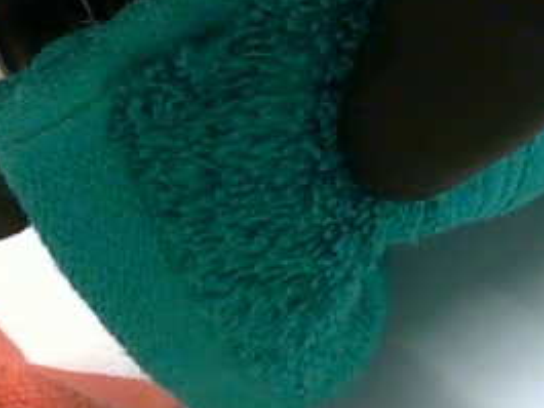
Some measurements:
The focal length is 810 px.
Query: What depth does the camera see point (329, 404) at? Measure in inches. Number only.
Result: 8.7
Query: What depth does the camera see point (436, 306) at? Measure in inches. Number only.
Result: 8.9
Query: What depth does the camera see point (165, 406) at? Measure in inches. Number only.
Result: 9.7
